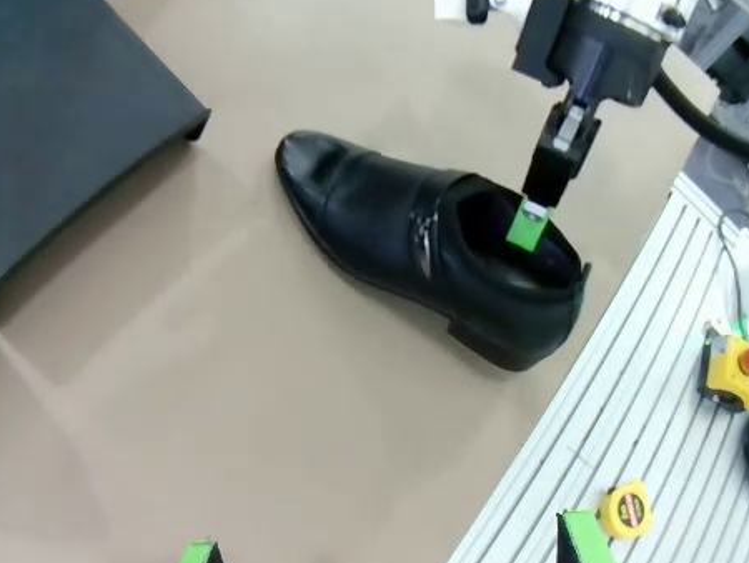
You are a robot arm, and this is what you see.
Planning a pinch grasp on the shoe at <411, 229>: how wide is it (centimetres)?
Best guess: 10.2 centimetres.
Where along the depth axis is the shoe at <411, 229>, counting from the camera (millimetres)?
It's 411 millimetres away.
